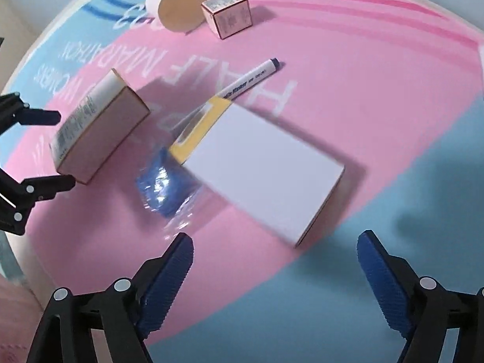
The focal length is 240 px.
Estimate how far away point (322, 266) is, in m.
0.165
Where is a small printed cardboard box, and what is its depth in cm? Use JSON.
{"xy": [227, 13], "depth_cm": 21.8}
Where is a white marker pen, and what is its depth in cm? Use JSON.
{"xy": [270, 66], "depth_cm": 21.9}
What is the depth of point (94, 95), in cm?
18.1
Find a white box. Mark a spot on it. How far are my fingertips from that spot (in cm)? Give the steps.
Where the fingertips would meet: pixel (277, 239), depth: about 12.9 cm
White box: pixel (270, 174), depth: about 15.3 cm
Ahead = object depth - fingertip depth = 15.3 - 12.9 = 2.4 cm
Right of the fingertips: about -0.4 cm
Down from the fingertips: about -3.5 cm
Straight-line distance = sqrt(ahead^2 + right^2 + down^2) = sqrt(2.4^2 + (-0.4)^2 + (-3.5)^2) = 4.3 cm
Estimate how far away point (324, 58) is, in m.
0.225
